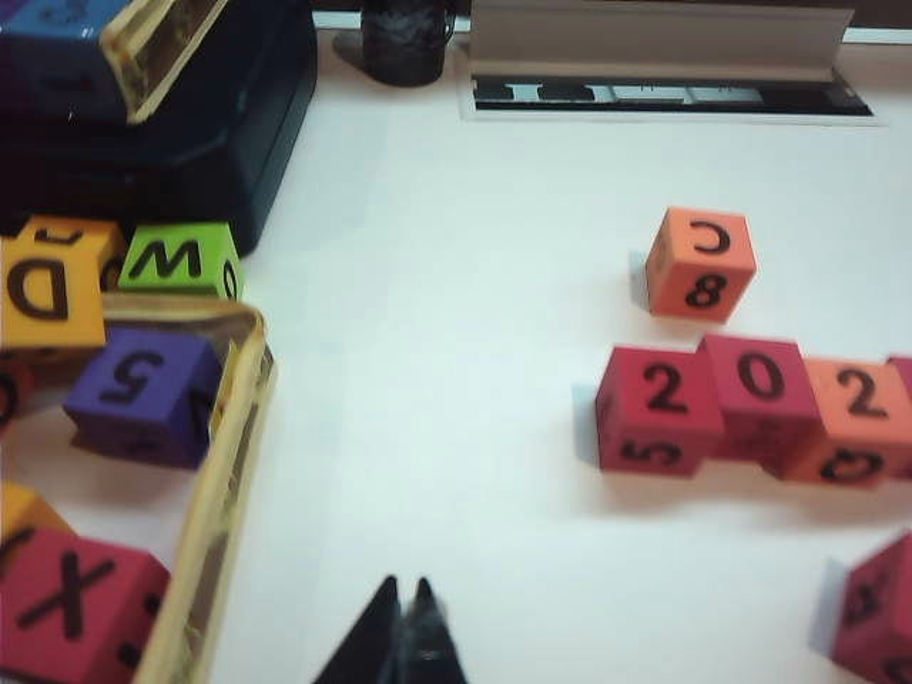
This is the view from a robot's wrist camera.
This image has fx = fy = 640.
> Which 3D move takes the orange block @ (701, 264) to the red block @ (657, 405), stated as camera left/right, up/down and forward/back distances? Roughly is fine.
left 5 centimetres, down 8 centimetres, back 7 centimetres
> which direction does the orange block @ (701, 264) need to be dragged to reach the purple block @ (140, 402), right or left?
left
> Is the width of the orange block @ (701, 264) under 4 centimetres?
no
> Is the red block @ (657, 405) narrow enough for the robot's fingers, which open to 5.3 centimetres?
no
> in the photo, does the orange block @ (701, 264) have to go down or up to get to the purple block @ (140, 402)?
down
